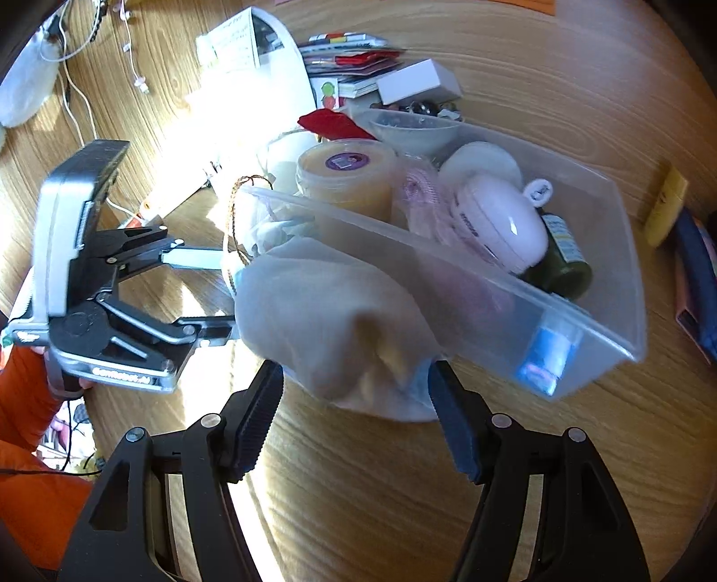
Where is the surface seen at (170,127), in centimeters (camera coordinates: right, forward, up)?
(-28.0, 29.2, 25.7)

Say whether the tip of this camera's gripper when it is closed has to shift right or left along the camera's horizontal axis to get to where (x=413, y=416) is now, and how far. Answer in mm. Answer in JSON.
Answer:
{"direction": "right", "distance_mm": 26}

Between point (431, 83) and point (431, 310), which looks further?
point (431, 83)

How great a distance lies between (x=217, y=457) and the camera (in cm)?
6.0

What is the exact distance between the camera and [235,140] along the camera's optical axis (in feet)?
1.028

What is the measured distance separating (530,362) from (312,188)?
0.496 ft

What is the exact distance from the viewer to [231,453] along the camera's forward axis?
0.205 feet

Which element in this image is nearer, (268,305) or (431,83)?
(268,305)

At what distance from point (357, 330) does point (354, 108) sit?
0.251 meters

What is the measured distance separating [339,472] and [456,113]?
34.1 cm

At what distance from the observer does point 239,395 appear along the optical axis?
84 mm

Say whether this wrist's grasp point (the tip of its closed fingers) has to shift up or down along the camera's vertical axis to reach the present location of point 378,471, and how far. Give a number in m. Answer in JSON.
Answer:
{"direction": "down", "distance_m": 0.049}

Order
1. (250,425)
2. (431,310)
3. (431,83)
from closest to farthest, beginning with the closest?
(250,425)
(431,310)
(431,83)

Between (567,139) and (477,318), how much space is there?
0.937 feet

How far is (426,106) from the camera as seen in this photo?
0.240 m

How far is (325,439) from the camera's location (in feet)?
0.420

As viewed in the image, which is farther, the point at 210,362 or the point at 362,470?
the point at 210,362

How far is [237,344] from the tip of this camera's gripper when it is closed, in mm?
88

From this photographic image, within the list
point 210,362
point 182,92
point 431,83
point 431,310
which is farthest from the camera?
point 182,92

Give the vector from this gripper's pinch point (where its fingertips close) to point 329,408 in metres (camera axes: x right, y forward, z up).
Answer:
(-0.015, 0.009, -0.023)

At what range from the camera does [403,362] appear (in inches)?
4.18

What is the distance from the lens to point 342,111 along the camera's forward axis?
0.772 feet

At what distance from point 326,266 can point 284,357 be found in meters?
0.039

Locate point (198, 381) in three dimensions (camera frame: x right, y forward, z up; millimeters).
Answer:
(-103, 155, -56)

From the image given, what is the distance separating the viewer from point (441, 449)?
0.385 feet

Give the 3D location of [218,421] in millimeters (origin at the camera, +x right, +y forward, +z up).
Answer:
(-41, 69, -38)

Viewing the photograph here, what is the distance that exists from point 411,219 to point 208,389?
0.160m
